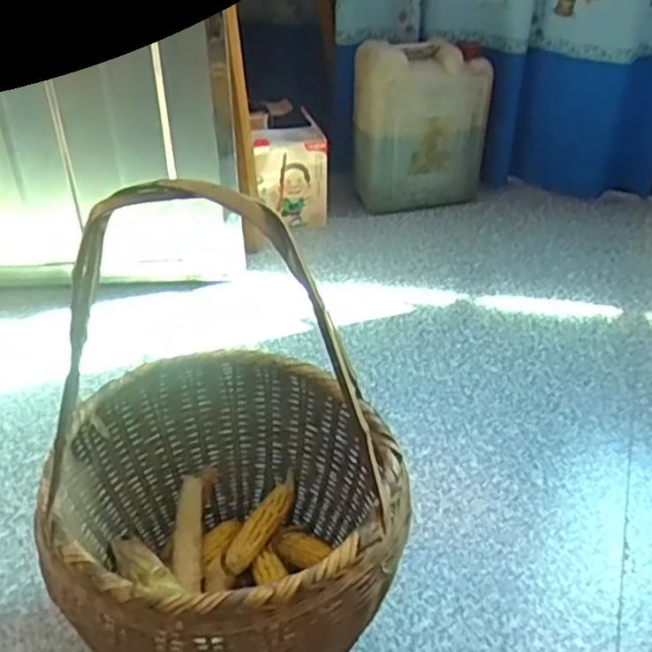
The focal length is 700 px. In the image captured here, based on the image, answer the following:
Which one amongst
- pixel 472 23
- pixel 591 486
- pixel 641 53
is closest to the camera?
pixel 591 486

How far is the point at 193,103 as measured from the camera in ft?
4.519

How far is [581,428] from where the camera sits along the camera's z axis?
1257mm

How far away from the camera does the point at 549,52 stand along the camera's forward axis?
174.8 cm

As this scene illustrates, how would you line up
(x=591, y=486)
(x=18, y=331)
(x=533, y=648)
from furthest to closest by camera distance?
(x=18, y=331), (x=591, y=486), (x=533, y=648)

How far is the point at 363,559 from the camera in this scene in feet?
2.197

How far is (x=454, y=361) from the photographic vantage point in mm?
1394

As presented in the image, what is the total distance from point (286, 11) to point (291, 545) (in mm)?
1590

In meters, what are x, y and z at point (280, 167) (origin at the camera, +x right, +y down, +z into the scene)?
(-0.111, -0.387, 1.696)

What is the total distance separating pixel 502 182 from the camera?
6.615ft

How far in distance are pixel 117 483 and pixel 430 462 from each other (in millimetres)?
517

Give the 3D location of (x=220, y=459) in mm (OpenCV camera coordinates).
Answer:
(-155, 196, 1017)

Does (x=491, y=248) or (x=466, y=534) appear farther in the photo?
(x=491, y=248)

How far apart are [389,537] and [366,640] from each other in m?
0.300

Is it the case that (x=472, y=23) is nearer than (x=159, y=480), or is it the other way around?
(x=159, y=480)

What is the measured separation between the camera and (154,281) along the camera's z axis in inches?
61.80

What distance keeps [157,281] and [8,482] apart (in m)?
0.588

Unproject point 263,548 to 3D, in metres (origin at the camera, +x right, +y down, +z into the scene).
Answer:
(-0.086, 0.306, 0.958)

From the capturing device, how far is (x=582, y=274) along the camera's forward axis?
165.1 cm

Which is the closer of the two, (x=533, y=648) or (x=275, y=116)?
(x=533, y=648)

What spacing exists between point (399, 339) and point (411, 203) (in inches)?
22.73

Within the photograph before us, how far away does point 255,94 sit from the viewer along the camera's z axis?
211.0 cm

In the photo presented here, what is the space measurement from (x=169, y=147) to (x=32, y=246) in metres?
0.393
